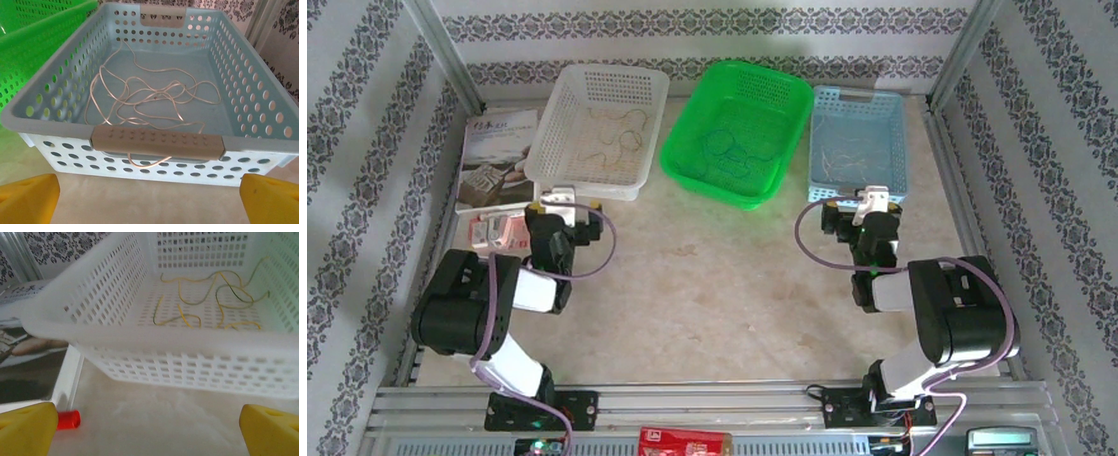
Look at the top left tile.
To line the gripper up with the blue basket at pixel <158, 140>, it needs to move 5 millimetres right.
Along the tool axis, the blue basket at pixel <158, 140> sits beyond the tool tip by 21 millimetres.
